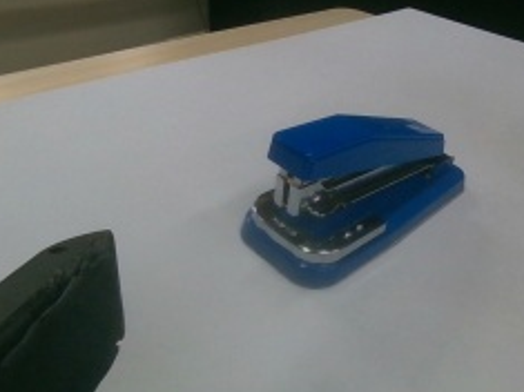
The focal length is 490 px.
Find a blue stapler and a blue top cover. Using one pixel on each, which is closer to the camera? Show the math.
Blue stapler: at (369, 177), depth ≈ 23.9 cm
Blue top cover: at (342, 145), depth ≈ 20.3 cm
Depths: 20.3 < 23.9
Closer to the camera: blue top cover
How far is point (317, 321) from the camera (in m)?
0.199
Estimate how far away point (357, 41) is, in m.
0.498
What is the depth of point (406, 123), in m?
0.259
